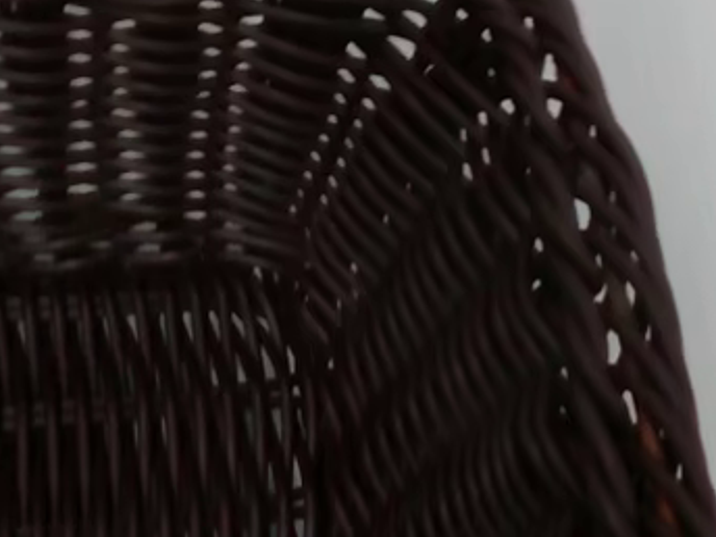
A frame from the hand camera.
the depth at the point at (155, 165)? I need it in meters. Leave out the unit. 0.292
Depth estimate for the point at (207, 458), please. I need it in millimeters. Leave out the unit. 303
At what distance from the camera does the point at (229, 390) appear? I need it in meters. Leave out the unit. 0.312
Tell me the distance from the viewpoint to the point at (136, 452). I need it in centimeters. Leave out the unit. 30.0
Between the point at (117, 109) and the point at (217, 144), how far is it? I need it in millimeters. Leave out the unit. 27
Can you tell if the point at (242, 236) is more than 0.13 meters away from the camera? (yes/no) yes
